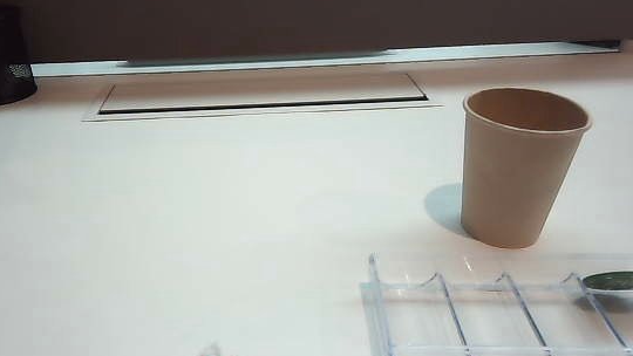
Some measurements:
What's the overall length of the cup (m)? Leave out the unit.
0.110

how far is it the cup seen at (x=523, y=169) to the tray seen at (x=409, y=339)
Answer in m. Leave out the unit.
0.131

